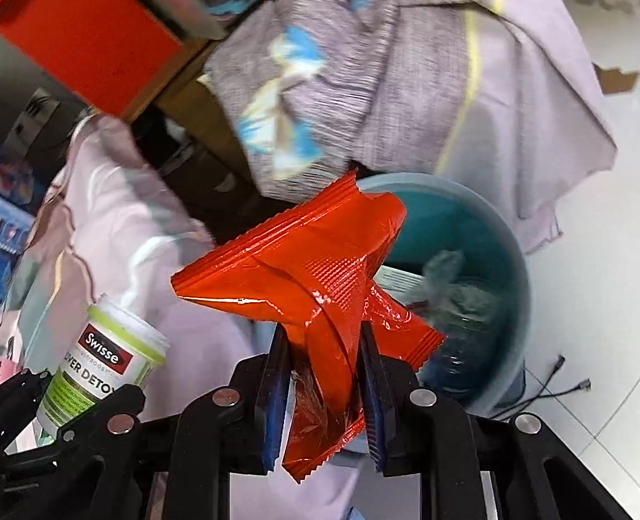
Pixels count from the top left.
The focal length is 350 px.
Question: What's the distance from my viewpoint to pixel (371,351)?
Answer: 9.8 cm

Question: So how far away from us is pixel (608,350) in this picture?
Answer: 46.2 cm

Question: Range to pixel (426,105)?
Answer: 28.5 cm

Question: How much larger is the depth of pixel (418,41) than that of pixel (335,309)?
Answer: 17.6 cm

Question: Depth check: which is nearer the camera, pixel (99,7) or pixel (399,159)?
Answer: Pixel (399,159)

Question: Now find how far pixel (371,351) is from pixel (426,105).
Answer: 26.4 cm

